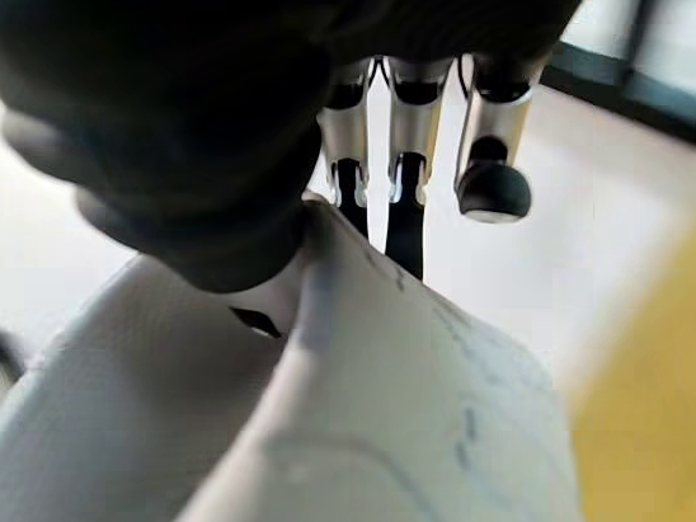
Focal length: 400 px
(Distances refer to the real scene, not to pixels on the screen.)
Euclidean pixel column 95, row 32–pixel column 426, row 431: 6 cm
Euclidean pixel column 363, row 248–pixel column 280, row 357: 3 cm
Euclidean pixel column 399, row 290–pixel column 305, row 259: 2 cm
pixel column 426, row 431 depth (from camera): 6 cm
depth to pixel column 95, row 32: 4 cm
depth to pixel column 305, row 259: 7 cm
